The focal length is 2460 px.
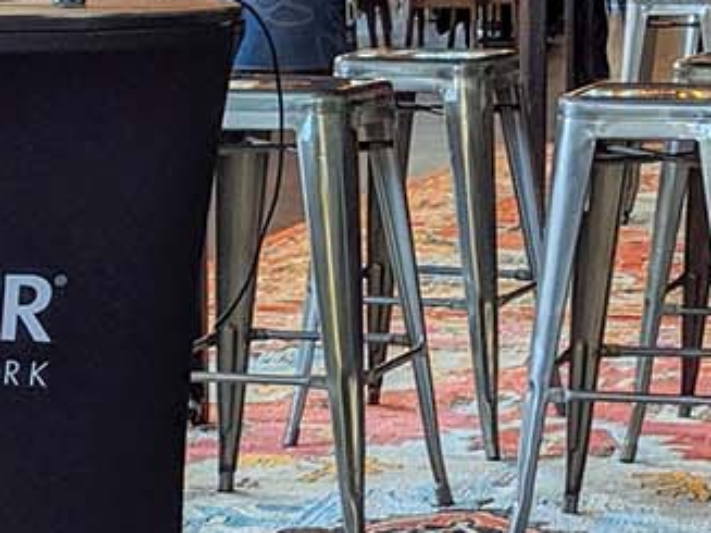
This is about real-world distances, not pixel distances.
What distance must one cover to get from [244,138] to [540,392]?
700 mm

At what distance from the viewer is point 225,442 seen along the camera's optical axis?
3.75m

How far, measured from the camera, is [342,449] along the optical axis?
335 cm

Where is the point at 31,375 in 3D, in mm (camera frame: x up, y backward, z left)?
(-68, -1580, 203)

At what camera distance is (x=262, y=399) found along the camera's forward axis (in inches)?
176

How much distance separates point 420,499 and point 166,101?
6.97 ft

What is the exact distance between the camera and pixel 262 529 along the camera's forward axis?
350 cm

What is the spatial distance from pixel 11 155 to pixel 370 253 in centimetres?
267

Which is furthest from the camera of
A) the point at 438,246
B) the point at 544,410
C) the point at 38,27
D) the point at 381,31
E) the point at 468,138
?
the point at 381,31

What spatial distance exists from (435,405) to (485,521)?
56cm

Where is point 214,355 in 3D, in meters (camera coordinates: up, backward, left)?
(-0.15, -4.11, 0.23)

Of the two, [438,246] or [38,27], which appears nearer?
[38,27]

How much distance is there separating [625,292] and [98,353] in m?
4.07

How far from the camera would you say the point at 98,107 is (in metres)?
1.57

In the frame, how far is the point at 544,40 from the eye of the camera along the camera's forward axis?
18.2 feet

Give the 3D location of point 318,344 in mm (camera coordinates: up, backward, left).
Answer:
(-119, -3784, 55)

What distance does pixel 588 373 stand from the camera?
3.57 meters

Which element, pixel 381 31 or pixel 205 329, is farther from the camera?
pixel 381 31

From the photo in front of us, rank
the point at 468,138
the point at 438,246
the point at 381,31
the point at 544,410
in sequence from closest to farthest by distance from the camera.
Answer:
the point at 544,410
the point at 468,138
the point at 438,246
the point at 381,31

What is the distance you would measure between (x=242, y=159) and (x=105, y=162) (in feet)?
6.59

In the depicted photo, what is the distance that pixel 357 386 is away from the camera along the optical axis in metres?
3.43

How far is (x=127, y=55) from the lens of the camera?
156 cm
